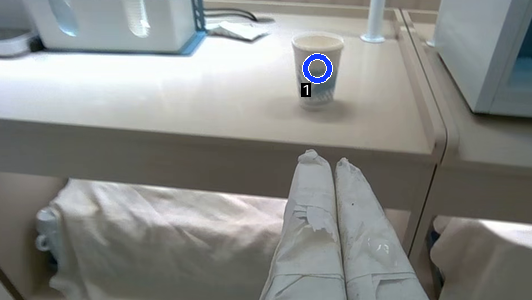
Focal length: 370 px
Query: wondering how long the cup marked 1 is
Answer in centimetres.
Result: 10.6 centimeters
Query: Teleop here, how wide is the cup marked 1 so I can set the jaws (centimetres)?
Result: 6.2 centimeters
